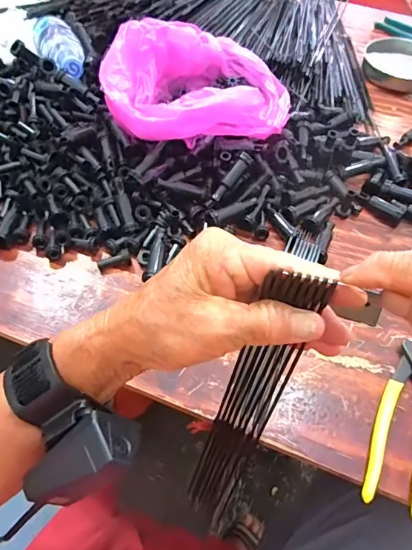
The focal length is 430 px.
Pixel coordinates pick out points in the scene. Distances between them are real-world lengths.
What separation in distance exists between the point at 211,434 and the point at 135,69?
0.823 m

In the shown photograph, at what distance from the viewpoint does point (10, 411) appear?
250 millimetres

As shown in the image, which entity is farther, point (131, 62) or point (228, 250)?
point (131, 62)

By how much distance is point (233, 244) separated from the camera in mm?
230

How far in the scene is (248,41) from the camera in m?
0.662

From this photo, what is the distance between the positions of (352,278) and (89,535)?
47.5 centimetres

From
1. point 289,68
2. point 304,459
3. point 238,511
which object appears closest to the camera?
point 304,459

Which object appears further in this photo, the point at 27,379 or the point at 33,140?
the point at 33,140

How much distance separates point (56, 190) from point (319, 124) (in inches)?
14.30

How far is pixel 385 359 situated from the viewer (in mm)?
438

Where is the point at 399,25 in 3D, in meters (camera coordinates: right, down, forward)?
(0.365, -0.470, 0.806)

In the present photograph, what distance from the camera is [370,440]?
390 millimetres

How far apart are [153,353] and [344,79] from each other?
0.626 m

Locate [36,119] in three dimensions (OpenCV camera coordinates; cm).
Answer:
(-22.3, -20.5, 56.4)

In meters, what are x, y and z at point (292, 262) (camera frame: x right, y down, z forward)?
(0.046, -0.007, 0.228)

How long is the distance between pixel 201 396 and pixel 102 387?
0.574 ft

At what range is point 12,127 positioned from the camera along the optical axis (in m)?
0.563

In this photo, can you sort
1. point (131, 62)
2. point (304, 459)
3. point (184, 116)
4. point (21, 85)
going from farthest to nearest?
1. point (21, 85)
2. point (131, 62)
3. point (184, 116)
4. point (304, 459)

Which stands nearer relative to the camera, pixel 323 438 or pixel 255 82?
pixel 323 438

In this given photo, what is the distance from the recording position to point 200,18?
67.5cm

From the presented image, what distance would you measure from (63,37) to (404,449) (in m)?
0.702

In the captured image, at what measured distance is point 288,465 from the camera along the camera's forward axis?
1.014 metres

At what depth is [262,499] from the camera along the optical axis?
1.003 m
